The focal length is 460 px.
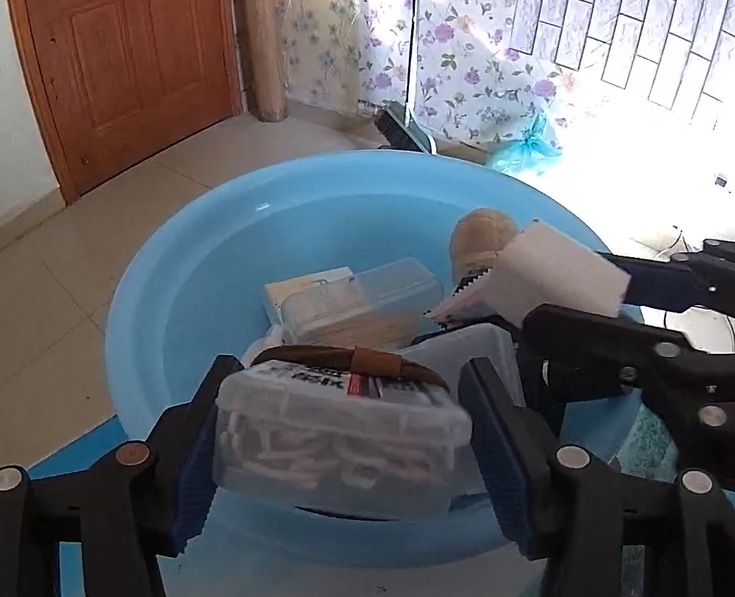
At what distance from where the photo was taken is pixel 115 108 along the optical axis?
132.7 cm

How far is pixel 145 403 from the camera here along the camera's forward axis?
15.8cm

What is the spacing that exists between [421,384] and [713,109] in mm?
1310

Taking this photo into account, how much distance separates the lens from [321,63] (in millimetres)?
1559

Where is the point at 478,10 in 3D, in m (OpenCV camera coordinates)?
(0.341, -0.839, 1.120)

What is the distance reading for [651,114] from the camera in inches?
39.75

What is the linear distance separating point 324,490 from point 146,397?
0.108 m

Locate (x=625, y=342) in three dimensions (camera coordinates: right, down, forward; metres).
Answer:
(0.073, 0.014, 0.114)

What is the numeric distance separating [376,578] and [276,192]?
0.231 meters

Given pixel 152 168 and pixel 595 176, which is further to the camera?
pixel 152 168

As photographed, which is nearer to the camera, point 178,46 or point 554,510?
point 554,510

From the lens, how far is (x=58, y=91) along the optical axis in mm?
1107

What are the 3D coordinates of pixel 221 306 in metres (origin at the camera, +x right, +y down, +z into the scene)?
(-0.085, 0.006, 0.256)

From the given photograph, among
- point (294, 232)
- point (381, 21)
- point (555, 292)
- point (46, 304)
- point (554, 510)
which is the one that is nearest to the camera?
point (554, 510)

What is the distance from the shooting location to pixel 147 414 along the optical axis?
0.499 ft

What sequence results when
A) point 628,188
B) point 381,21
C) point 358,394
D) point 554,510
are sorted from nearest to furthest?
1. point 554,510
2. point 358,394
3. point 628,188
4. point 381,21

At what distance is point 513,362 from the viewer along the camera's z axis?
0.158 meters

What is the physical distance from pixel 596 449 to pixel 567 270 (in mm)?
66

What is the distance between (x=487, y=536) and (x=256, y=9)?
6.007 feet

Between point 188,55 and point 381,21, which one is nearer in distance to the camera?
point 381,21

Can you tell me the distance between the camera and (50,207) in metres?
1.274

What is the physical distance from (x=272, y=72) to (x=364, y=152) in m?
1.616

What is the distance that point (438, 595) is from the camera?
18.5cm
